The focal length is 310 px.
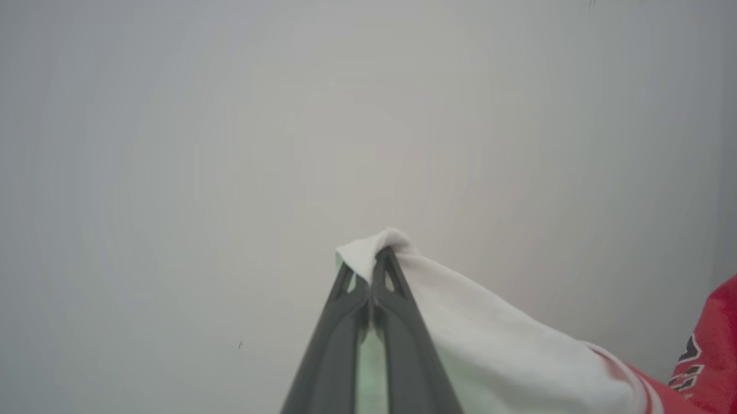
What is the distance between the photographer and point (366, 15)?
1.284 ft

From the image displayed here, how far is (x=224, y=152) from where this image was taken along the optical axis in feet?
1.237

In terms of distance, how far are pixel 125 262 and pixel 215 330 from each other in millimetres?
133

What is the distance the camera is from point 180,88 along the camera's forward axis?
1.195 ft

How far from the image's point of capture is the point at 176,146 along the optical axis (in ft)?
1.205

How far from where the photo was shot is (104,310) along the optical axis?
0.358 m

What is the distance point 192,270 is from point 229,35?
289mm

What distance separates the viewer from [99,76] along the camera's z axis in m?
0.352

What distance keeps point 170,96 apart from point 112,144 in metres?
0.088

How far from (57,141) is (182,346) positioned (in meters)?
0.283

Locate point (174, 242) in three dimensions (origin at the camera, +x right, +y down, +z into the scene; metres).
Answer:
(-0.232, 0.042, 0.369)

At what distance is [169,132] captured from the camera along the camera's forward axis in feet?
1.199

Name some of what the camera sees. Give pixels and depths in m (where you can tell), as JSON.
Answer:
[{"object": "pale plain wall", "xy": [286, 109], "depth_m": 0.384}, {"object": "white sleeve", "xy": [474, 335]}]

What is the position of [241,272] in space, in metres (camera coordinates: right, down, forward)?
(-0.158, 0.081, 0.388)

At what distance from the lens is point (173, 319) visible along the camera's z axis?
36.9cm
